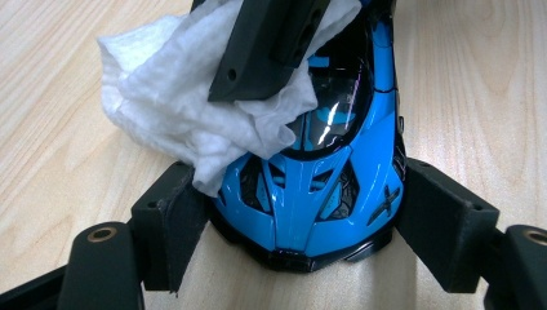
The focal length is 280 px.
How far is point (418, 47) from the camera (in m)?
0.142
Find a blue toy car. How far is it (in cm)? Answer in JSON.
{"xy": [306, 203], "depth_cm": 8.1}
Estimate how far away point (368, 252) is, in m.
0.086
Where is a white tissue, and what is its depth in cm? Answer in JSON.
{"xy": [161, 57], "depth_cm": 6.3}
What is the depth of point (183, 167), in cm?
8.1
